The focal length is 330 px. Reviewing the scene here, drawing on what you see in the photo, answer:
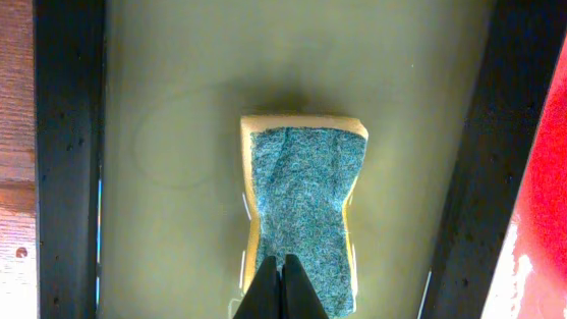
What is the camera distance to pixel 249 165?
0.470 feet

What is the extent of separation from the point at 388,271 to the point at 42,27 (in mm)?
190

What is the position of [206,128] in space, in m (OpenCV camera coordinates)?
(-0.038, -0.015, 0.162)

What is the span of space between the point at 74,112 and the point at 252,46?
8.2 centimetres

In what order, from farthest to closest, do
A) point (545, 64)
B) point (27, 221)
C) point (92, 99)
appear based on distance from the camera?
1. point (27, 221)
2. point (92, 99)
3. point (545, 64)

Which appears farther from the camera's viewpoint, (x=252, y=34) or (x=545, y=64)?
(x=252, y=34)

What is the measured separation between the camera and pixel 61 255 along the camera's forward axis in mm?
142

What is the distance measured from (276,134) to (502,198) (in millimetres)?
99

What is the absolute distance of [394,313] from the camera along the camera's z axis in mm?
186

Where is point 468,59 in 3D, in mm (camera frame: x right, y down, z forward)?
(90, -48, 158)

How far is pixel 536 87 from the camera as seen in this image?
4.97 inches

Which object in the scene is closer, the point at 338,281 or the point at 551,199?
the point at 338,281

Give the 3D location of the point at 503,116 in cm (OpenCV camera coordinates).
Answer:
(9.5, -1.8, 14.1)

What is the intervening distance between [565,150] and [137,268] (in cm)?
23.5

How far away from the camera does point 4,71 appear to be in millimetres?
155

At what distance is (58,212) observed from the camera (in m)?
0.136

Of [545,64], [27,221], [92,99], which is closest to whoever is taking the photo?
[545,64]

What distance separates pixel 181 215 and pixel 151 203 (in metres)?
0.017

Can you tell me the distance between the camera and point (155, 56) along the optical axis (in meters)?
0.154

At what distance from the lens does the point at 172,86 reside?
0.157 meters

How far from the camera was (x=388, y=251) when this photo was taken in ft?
0.584

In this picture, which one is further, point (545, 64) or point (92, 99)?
point (92, 99)

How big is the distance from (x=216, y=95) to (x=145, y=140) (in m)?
0.042
